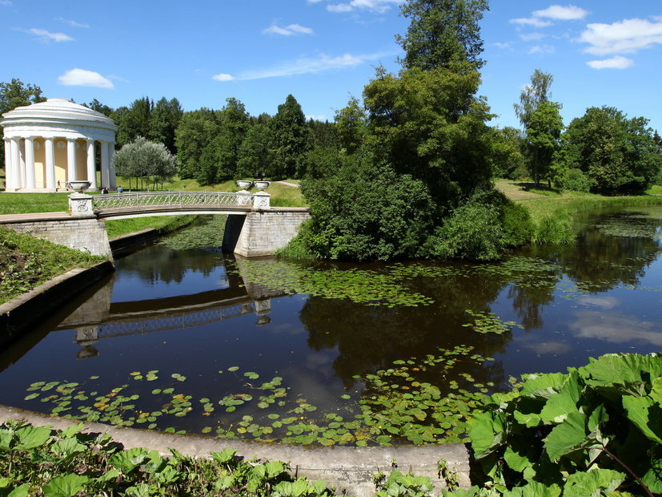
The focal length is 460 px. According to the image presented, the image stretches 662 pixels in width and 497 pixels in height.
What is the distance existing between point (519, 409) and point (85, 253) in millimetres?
16020

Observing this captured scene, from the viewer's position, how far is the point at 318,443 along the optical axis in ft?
19.5

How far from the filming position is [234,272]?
17.1 m

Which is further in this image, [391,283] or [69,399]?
[391,283]

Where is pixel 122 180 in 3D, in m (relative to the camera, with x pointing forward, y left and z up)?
(53.39, 24.12, 7.97)

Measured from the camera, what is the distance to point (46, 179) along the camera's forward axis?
37.6 metres

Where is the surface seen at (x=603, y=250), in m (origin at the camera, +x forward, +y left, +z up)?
(20.60, -12.56, -0.07)

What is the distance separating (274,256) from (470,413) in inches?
548

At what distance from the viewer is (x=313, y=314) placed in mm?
11712

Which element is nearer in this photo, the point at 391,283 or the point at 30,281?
the point at 30,281

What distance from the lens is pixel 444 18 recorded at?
2309 centimetres

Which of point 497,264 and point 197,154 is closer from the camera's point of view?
point 497,264

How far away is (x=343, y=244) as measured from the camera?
17.7 metres

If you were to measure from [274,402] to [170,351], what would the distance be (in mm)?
3281

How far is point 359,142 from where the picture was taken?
79.6 ft

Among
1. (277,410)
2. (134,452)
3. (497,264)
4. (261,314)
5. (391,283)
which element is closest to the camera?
(134,452)

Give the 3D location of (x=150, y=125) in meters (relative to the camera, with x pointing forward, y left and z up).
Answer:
(70.17, 27.82, 19.08)

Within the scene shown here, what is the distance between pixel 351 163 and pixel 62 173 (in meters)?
30.1

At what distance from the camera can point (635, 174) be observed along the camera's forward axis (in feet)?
173

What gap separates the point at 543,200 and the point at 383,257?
30133 mm

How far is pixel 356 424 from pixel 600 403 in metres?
3.89

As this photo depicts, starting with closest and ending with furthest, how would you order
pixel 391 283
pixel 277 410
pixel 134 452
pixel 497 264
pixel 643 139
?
pixel 134 452, pixel 277 410, pixel 391 283, pixel 497 264, pixel 643 139

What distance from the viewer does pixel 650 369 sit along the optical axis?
305 cm
